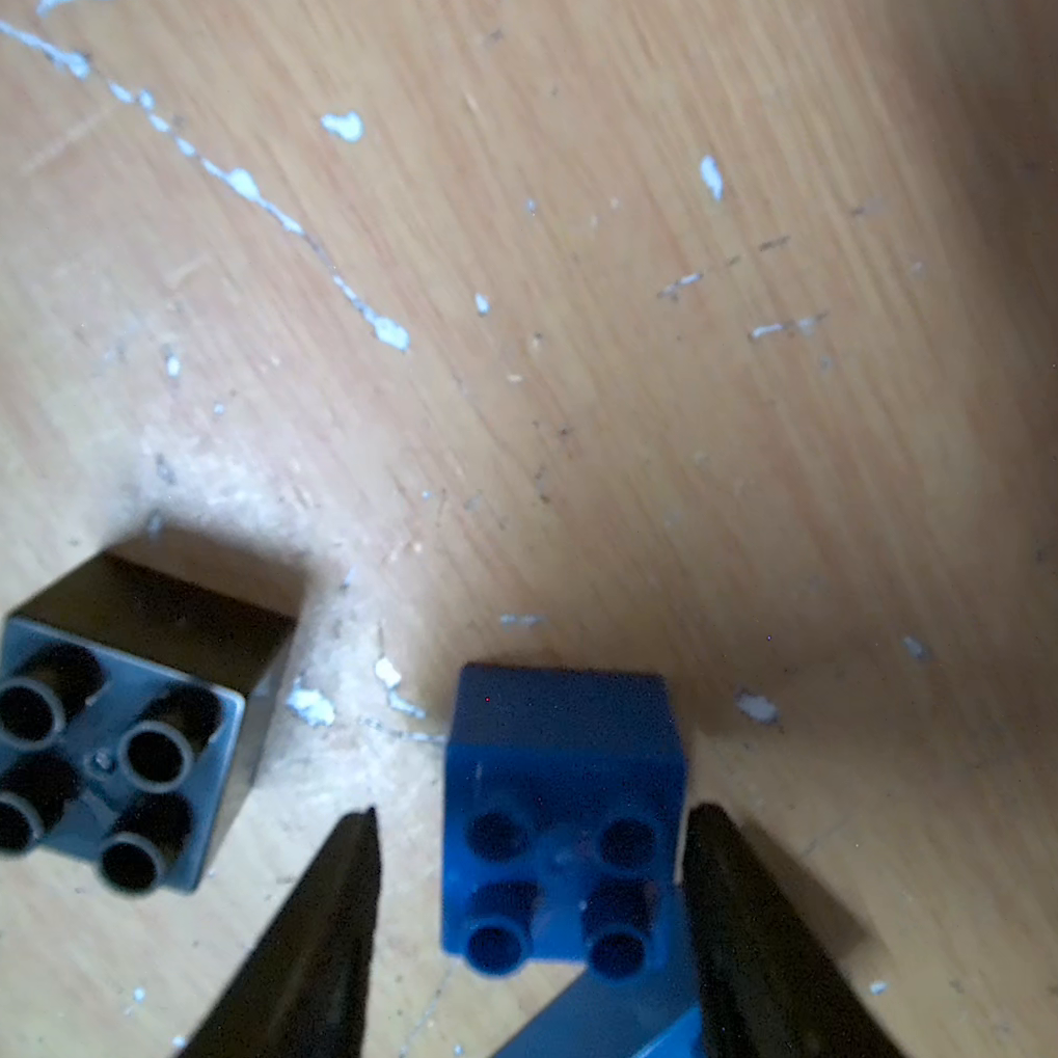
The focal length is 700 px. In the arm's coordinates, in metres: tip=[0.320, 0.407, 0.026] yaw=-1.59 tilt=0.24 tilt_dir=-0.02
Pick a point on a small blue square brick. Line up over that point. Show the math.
Small blue square brick: pixel (566, 760)
Going straight down, the gripper lands at: (517, 849)
Error right in the picture ≈ 0.007 m
Error up in the picture ≈ 0.016 m
Picture right, in the arm's axes = (cos(yaw), sin(yaw)) = (cos(-1.59), sin(-1.59)) = (-0.019, -1.000)
Picture up, in the arm's axes = (-sin(yaw), cos(yaw)) = (1.000, -0.019)
Move = error right * picture right + error up * picture up = 0.007 * (-0.019, -1.000) + 0.016 * (1.000, -0.019) = (0.016, -0.007) m
Goal = tip + move = (0.320, 0.407) + (0.016, -0.007) = (0.336, 0.400) m
Length of the move = sqrt(0.016^2 + (-0.007)^2) = 0.017 m
Lined up to begin with (within 0.02 m)? 0.017 < 0.02, so yes
